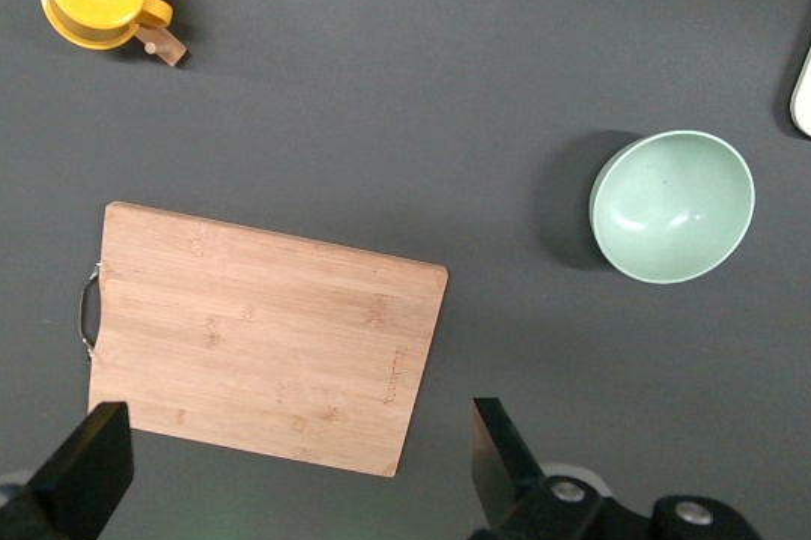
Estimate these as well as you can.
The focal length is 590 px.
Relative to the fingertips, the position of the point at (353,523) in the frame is lower.
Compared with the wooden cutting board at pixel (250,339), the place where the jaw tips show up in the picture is lower.
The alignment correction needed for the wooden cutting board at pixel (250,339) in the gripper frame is 3.1 inches left and 3.7 inches down.
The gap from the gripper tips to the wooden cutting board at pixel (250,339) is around 16.7 inches.
